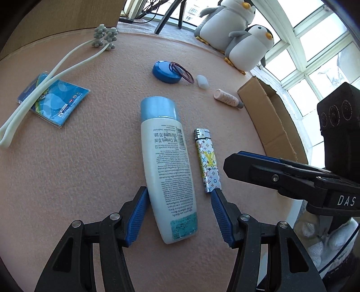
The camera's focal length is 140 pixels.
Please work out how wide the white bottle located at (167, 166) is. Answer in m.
0.042 m
